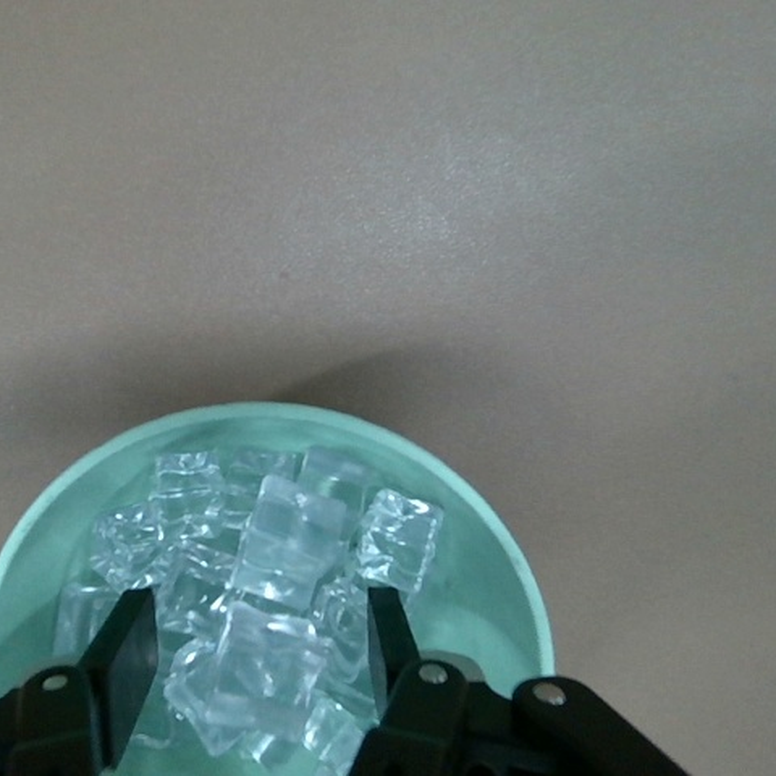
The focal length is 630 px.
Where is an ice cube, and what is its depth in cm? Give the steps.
Position in the image: (126, 534)
Opposite edges: (91, 547), (160, 547)
Apparent span = 160 − 91 = 69 px
True span ≈ 1.9 cm
Depth = focal length × true span ÷ apparent span = 630 × 1.9 ÷ 69 = 17.3 cm
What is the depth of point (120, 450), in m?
0.15
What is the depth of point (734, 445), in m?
0.19
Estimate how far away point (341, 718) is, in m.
0.17
